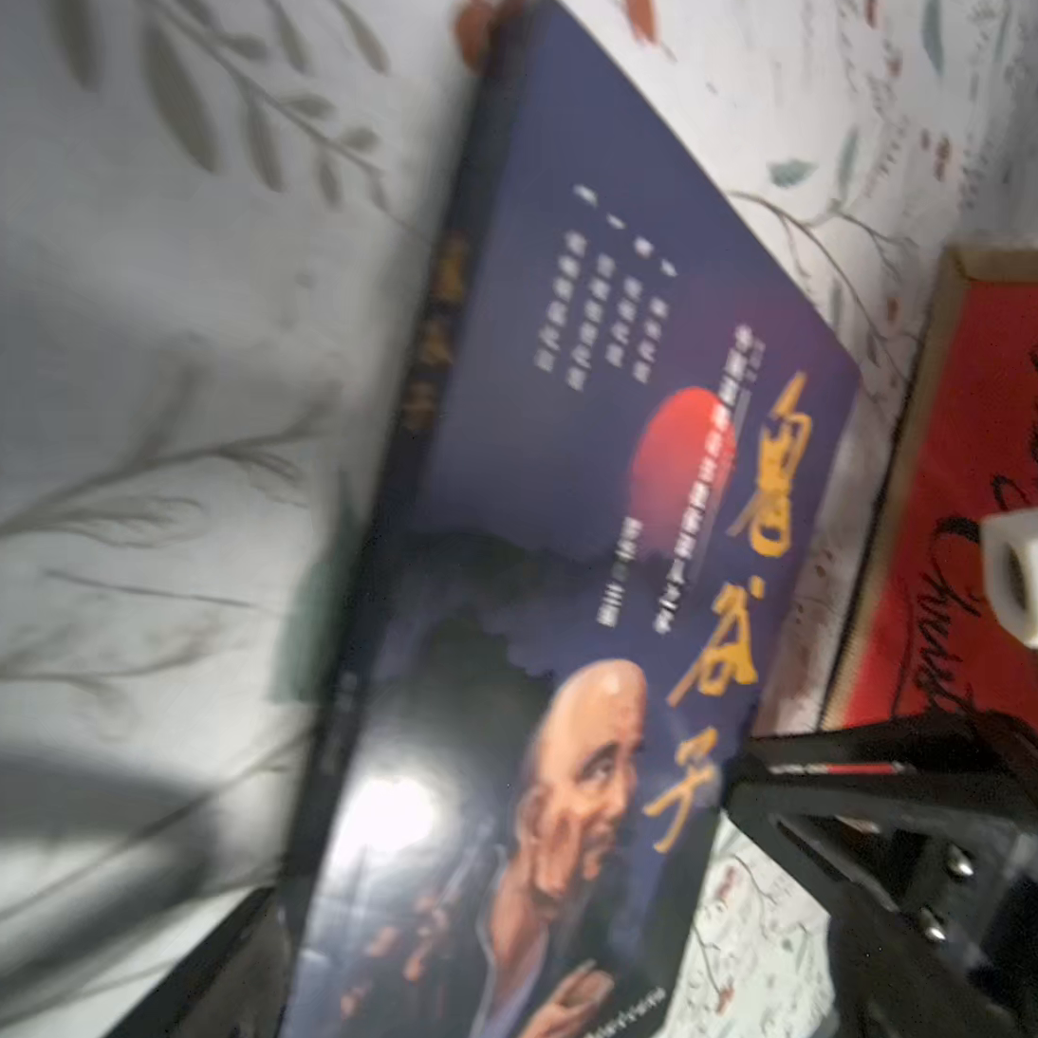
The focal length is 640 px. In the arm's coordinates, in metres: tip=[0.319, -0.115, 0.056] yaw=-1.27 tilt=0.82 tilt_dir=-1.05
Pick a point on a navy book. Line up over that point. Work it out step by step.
Navy book: at (632, 382)
Where the gripper would land: (436, 819)
Offset right in the picture ≈ 0.048 m
Offset up in the picture ≈ 0.070 m
Picture right, in the arm's axes = (cos(yaw), sin(yaw)) = (cos(-1.27), sin(-1.27)) = (0.296, -0.955)
Picture up, in the arm's axes = (-sin(yaw), cos(yaw)) = (0.955, 0.296)
Move = offset right * picture right + offset up * picture up = 0.048 * (0.296, -0.955) + 0.070 * (0.955, 0.296) = (0.081, -0.025) m
Target = tip + move = (0.319, -0.115) + (0.081, -0.025) = (0.400, -0.140) m
Length of the move = sqrt(0.081^2 + (-0.025)^2) = 0.085 m
Lined up before moving (within 0.02 m)? 0.085 >= 0.02, so no
